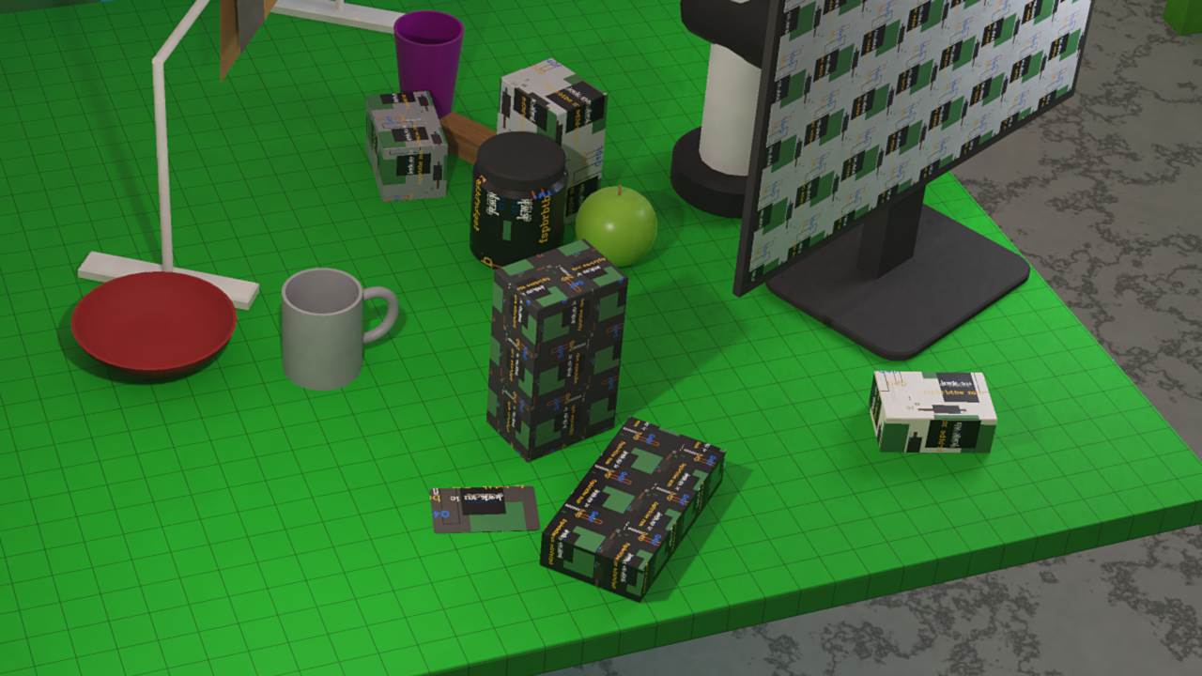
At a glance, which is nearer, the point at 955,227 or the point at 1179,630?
the point at 955,227

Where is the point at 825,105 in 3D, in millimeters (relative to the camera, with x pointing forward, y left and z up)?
(1952, -186, 192)

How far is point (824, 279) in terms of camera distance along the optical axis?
218.8cm

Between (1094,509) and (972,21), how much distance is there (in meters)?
0.44

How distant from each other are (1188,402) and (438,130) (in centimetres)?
172.0

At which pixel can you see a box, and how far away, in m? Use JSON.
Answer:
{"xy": [406, 146], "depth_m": 2.222}

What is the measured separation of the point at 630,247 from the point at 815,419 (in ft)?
0.82

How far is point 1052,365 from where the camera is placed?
6.970 feet

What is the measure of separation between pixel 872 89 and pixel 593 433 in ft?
1.23

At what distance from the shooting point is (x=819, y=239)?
205.3 centimetres

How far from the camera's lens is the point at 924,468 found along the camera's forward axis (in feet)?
6.55

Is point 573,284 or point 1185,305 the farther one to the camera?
point 1185,305

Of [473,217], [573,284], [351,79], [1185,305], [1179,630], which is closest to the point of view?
[573,284]

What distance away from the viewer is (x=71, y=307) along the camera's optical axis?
209.0cm

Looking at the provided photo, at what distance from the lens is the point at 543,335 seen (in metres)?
1.89

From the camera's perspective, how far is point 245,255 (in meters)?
2.17

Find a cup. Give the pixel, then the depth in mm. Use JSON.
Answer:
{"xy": [429, 55], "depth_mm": 2300}

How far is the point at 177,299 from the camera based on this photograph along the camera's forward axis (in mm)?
2084

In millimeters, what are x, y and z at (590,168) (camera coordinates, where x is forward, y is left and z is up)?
(2227, 10, 160)
